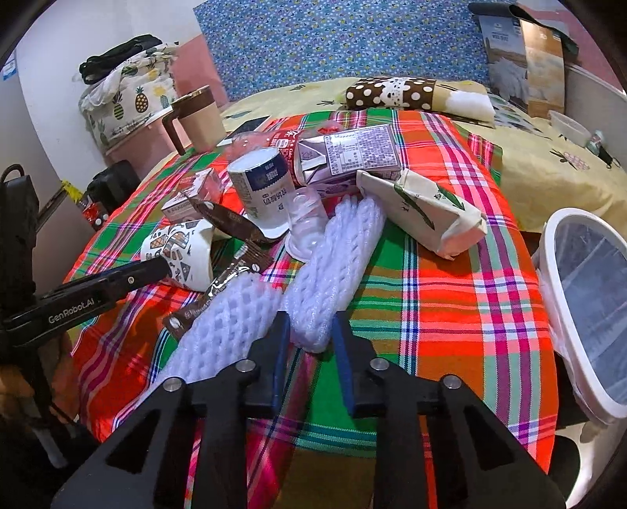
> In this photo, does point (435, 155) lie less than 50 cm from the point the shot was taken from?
yes
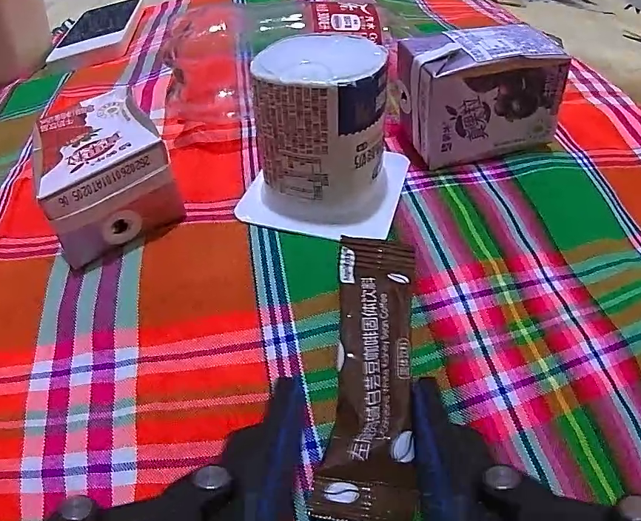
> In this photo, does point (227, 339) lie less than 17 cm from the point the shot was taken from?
yes
